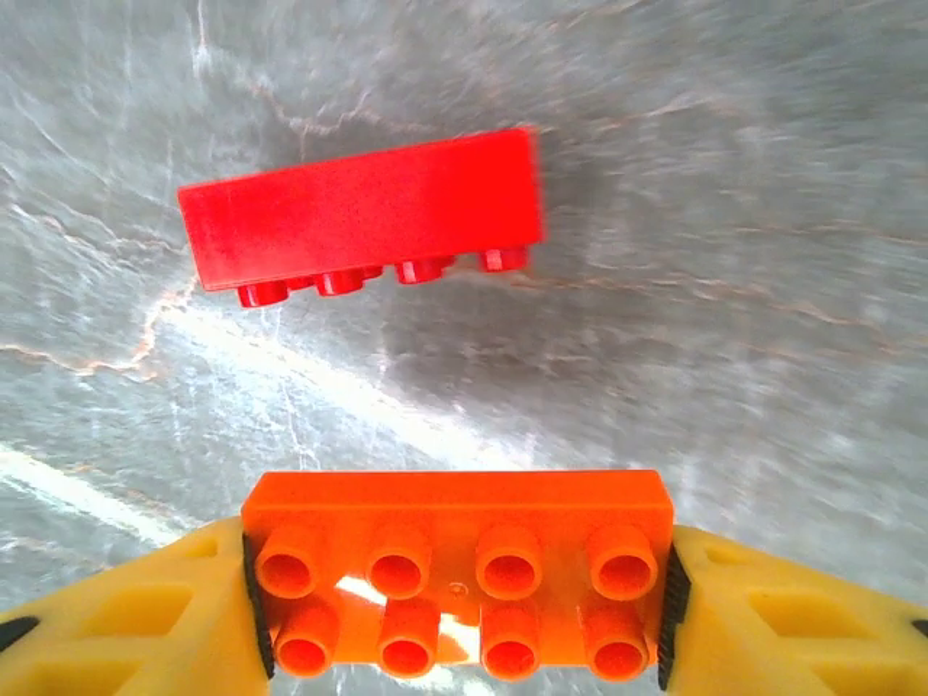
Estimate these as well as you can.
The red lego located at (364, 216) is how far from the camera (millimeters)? 98 millimeters
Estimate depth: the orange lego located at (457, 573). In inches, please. 3.3 inches
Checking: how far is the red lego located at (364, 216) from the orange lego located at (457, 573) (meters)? 0.060 meters
